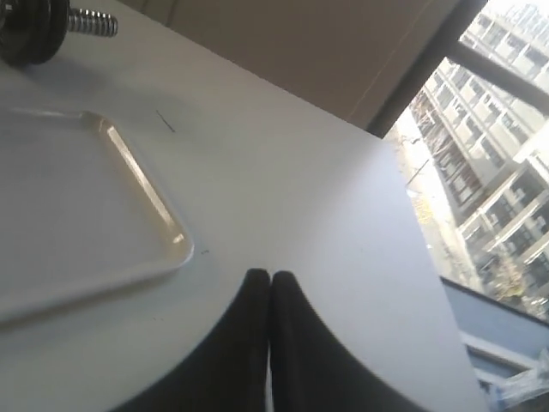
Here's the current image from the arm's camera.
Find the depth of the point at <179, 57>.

62.8 centimeters

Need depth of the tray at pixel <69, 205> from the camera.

32.6 centimeters

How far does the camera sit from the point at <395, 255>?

47.0 centimeters

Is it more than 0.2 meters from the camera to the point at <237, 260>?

yes

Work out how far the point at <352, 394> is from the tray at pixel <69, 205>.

31.2 centimeters

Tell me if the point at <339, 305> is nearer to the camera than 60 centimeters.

yes

